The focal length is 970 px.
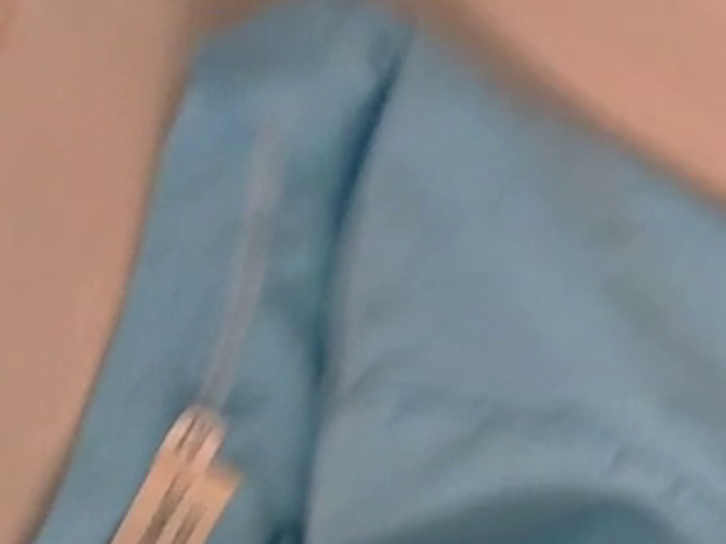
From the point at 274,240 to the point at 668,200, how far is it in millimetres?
86

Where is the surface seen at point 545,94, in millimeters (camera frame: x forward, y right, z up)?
(200, 38, 37)

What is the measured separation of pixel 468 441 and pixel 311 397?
0.04m

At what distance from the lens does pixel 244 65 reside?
0.606ft

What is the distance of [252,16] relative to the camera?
0.608 feet

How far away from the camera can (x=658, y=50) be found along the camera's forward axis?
0.20 meters

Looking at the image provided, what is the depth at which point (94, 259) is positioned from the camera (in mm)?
191

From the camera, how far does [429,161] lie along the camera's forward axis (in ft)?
0.65

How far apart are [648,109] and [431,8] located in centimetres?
5.2

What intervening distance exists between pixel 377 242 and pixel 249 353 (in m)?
0.03

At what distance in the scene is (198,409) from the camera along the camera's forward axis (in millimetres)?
201

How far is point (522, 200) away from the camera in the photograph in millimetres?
203

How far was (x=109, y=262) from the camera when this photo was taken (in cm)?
19.2

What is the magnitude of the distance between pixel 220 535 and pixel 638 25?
139 mm

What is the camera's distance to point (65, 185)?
187 mm

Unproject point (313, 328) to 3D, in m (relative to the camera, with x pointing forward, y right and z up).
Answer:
(0.201, -0.009, -0.012)

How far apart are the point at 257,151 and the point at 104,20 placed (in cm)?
3.5

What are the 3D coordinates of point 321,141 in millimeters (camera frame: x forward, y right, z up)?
(192, -8, 25)
